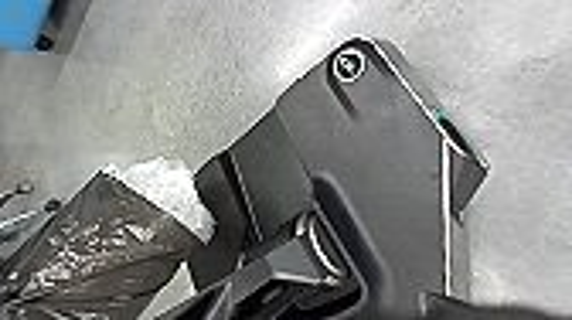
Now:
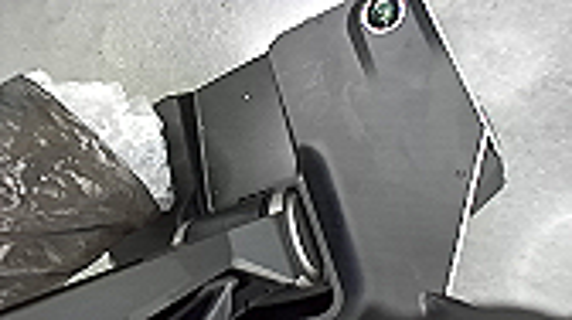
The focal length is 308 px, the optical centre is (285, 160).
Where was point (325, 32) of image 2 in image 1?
[311, 88]
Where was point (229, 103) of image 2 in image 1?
[256, 153]
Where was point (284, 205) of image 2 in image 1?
[307, 225]
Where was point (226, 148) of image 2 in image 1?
[261, 188]
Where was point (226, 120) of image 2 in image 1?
[257, 166]
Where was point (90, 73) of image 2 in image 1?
[148, 145]
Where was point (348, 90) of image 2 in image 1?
[338, 127]
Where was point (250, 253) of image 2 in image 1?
[284, 266]
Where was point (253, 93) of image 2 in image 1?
[272, 141]
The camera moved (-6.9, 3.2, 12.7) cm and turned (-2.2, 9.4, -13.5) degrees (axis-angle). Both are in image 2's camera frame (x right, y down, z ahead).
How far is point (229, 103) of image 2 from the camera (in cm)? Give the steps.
Same point in image 1: (256, 153)
Lens distortion: small
With the camera's turn undone = (256, 153) rotated by (2.2, -9.4, 13.5) degrees = (208, 128)
Disparity in y = 128 - 103 = 25 px
Pixels from centre = 128 - 160 = -32 px
Depth = (focal length * move down - pixels from centre * move ahead) / disparity = (308 * 3.2 - (-32) * 12.7) / 25 = (985.6 - (-406.4)) / 25 = 1392 / 25 = 55.7 cm
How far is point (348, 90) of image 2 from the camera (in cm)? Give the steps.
Same point in image 1: (338, 127)
Lens distortion: small
With the camera's turn undone = (338, 127) rotated by (2.2, -9.4, 13.5) degrees = (295, 123)
Disparity in x = 295 - 348 = -53 px
Pixels from centre = 295 - 285 = 10 px
Depth = (focal length * move right - pixels from centre * move ahead) / disparity = (308 * (-6.9) - 10 * 12.7) / (-53) = (-2125.2 - 127) / (-53) = -2252.2 / (-53) = 42.5 cm
